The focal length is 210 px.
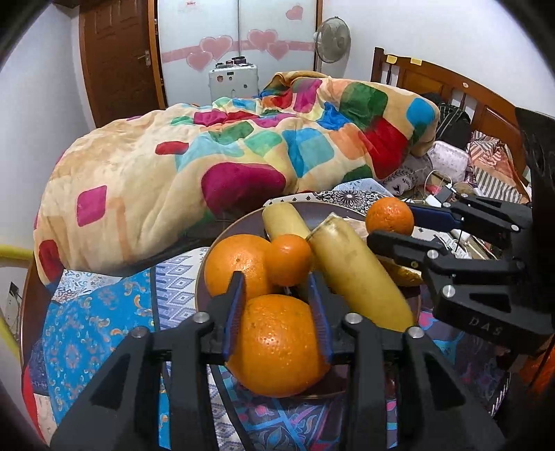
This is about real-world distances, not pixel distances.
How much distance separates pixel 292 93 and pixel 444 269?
0.898 meters

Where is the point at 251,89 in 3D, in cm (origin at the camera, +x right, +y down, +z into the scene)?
(-19.8, -98.7, 134.1)

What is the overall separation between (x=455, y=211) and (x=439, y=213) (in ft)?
0.055

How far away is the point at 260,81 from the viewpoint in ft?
5.364

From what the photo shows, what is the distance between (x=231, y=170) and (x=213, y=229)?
0.113 m

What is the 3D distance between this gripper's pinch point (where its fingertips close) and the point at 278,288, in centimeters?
1.6

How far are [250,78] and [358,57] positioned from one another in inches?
35.80

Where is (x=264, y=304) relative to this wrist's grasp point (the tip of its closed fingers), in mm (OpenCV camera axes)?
(-7, 9, -19)

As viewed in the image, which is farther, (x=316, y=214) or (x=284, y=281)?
(x=316, y=214)

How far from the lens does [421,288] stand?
173mm

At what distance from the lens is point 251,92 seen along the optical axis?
135.3 cm

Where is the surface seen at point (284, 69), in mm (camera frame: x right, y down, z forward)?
(64, -1453, 1624)

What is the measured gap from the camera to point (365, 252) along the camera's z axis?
5.18 inches

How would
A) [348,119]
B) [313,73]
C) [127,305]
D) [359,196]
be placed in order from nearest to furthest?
[127,305] < [359,196] < [348,119] < [313,73]

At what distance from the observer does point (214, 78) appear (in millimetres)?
1228

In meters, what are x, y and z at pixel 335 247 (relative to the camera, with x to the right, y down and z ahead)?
(0.038, 0.016, 0.137)

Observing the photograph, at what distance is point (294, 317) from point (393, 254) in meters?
0.069

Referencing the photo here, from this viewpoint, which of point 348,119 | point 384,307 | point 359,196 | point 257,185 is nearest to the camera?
point 384,307

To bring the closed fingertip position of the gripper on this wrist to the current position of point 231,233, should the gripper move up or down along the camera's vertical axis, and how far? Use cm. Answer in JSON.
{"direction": "up", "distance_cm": 2.4}

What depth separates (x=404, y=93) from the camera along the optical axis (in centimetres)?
44.4

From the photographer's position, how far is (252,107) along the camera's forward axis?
2.654 feet

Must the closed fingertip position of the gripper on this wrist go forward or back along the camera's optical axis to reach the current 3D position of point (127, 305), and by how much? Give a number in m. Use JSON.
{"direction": "forward", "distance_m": 0.034}

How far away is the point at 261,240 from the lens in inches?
6.36

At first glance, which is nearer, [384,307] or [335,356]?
[335,356]

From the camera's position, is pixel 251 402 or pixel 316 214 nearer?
pixel 251 402

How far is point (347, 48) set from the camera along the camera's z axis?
124.0 cm

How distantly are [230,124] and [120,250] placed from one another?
18.38 inches
